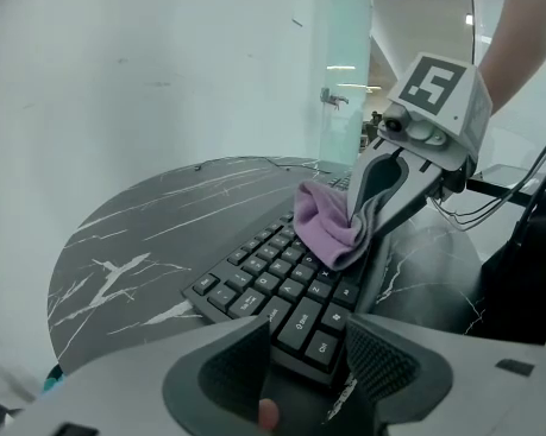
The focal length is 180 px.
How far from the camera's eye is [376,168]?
0.177m

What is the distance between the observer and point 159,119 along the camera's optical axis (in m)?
0.504

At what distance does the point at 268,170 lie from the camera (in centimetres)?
52.7

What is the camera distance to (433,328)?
0.313 ft

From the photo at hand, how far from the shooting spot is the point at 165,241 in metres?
0.229

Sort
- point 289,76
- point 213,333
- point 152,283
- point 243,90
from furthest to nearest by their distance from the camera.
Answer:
point 289,76, point 243,90, point 152,283, point 213,333

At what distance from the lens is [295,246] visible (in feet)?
0.566

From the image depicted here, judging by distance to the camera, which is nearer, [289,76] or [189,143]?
[189,143]

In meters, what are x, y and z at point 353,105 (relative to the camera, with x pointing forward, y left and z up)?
(0.927, -0.459, 0.702)

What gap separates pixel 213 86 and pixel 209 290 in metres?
0.715

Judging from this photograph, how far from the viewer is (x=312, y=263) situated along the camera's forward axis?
0.499 feet

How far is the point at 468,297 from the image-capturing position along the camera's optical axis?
10.9 cm

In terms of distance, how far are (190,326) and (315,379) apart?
10.1 cm

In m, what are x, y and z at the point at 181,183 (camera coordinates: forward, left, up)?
(0.449, 0.234, 0.089)

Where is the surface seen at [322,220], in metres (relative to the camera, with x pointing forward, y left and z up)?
(0.168, -0.048, -0.002)

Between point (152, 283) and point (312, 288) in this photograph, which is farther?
point (152, 283)

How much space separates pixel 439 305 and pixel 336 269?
11.3cm

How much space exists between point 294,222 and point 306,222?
0.014 meters

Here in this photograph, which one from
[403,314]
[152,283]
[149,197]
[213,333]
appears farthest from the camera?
[149,197]

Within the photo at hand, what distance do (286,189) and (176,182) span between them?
29.5cm

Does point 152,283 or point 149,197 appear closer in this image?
point 152,283

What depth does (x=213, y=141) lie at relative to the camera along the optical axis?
2.177 feet

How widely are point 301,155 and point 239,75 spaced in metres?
0.568
